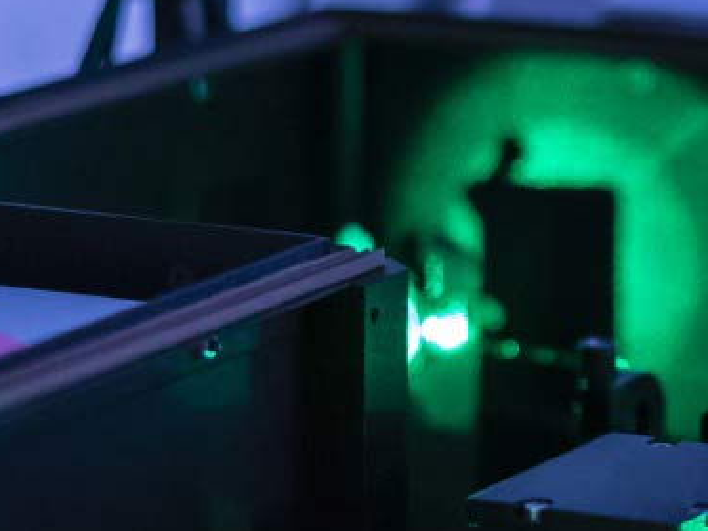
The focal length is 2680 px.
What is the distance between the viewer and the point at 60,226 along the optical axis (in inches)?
32.9

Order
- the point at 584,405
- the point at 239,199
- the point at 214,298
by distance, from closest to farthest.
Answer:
the point at 214,298
the point at 584,405
the point at 239,199

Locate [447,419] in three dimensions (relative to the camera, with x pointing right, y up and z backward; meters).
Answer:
(0.04, -0.07, -1.16)

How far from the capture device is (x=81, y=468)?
72 cm

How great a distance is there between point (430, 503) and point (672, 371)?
120mm

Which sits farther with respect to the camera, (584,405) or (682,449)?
(584,405)

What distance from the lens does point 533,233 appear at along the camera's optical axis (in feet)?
3.74

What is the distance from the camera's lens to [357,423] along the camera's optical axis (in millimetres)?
821

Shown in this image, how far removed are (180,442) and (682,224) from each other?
0.44 meters

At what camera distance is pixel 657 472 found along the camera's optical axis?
79cm

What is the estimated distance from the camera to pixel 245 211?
117 centimetres

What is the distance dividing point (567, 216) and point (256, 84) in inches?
5.9

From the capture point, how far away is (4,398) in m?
0.68

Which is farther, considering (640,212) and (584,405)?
(640,212)

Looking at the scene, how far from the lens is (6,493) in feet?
2.28

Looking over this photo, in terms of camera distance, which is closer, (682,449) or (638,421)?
(682,449)

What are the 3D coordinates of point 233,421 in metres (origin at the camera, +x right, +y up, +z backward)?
(-0.04, -0.05, -0.78)

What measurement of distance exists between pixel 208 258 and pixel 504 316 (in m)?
0.34

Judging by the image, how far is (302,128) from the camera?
1.20 metres

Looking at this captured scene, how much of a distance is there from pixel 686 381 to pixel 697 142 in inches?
4.1

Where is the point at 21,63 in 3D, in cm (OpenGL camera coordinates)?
(-28, 17, -223)

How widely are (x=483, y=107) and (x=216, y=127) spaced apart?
0.13 meters

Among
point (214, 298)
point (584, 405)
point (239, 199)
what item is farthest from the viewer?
point (239, 199)
